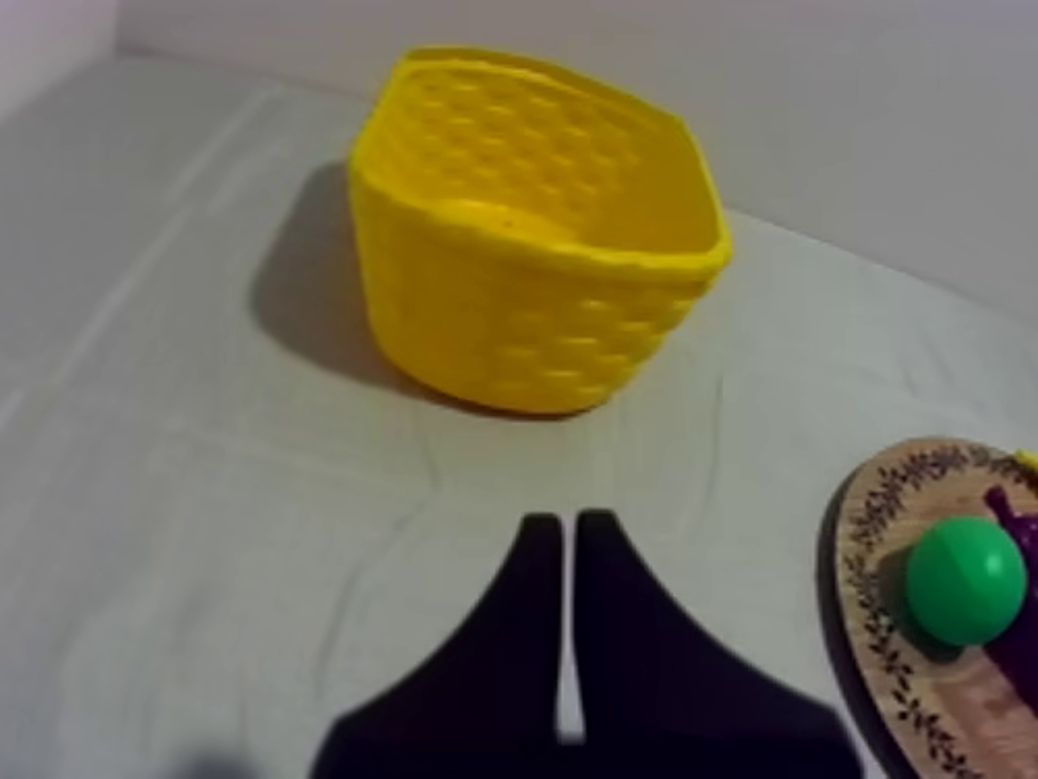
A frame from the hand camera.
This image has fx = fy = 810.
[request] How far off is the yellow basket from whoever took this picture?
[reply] 36.3cm.
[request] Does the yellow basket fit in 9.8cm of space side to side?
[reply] No.
